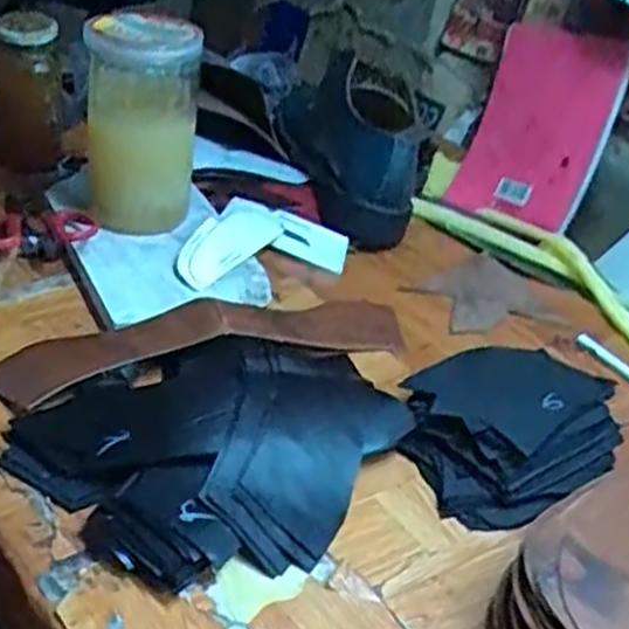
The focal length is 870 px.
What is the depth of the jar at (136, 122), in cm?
72.5
